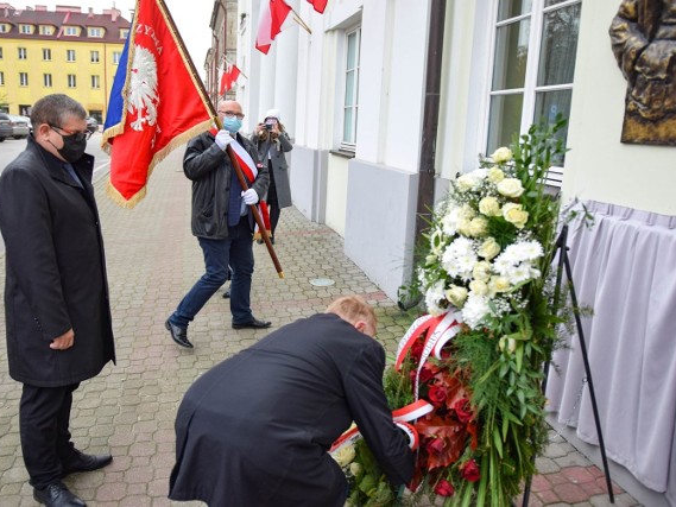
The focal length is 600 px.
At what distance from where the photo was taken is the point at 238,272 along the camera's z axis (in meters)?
5.39

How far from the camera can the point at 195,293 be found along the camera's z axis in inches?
196

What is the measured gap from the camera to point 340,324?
7.30 feet

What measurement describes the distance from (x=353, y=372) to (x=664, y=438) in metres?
1.74

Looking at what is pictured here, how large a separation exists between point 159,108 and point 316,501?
10.6 feet

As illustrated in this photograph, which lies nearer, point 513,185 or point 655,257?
point 513,185

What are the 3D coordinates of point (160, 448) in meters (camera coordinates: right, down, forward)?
(-1.07, 1.18, 3.64)

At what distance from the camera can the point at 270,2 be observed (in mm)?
9722

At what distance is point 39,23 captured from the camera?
7183 centimetres

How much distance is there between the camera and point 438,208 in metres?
2.62

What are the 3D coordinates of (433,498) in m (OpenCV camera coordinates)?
(0.38, 0.99, 2.44)

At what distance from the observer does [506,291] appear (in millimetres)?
2163

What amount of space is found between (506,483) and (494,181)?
3.87ft

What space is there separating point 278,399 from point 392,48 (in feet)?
18.2

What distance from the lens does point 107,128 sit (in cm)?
416

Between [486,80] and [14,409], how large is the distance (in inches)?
175

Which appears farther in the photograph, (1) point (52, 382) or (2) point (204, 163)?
(2) point (204, 163)

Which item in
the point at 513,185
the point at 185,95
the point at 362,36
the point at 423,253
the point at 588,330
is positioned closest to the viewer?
the point at 513,185

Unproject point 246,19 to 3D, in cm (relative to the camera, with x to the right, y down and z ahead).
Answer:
(-320, -819, 2105)

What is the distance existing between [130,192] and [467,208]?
2690mm

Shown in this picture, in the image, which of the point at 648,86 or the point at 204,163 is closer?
the point at 648,86

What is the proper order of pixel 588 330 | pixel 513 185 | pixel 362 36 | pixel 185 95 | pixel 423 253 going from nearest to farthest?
pixel 513 185 < pixel 423 253 < pixel 588 330 < pixel 185 95 < pixel 362 36

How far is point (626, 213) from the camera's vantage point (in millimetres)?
3163
